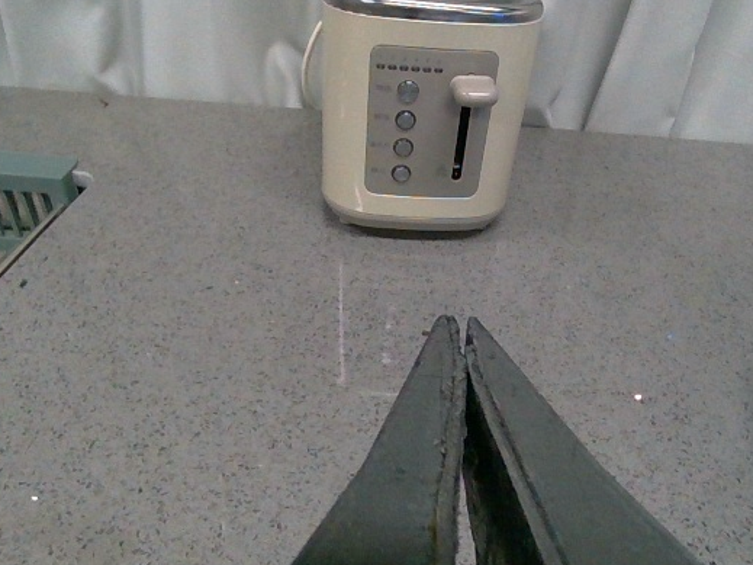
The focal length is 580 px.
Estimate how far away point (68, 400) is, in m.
0.319
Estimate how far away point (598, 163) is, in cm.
62.8
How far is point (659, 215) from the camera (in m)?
0.539
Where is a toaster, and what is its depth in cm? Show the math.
Position in the image: (430, 28)
Edges: (323, 81), (526, 95)
Size in the image = √((526 - 323)² + (95 - 81)²) = 203 px
Real size ≈ 14.4 cm
Depth = focal length · real size / size in the image = 580 · 14.4 / 203 = 41.1 cm
